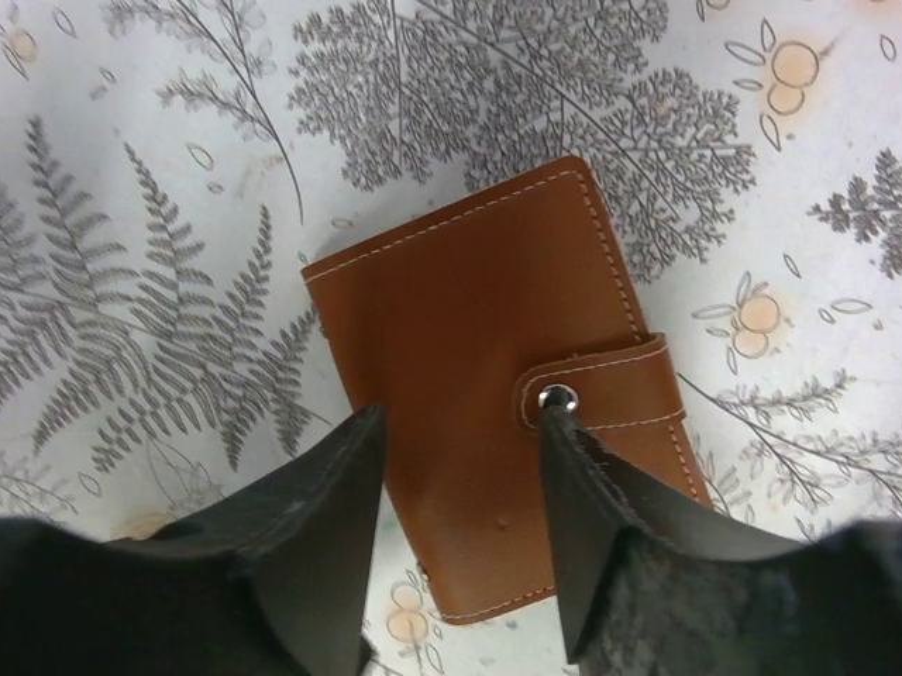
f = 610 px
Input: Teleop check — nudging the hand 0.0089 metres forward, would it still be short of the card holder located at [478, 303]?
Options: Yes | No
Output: Yes
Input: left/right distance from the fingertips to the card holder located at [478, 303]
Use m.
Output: 0.004 metres right
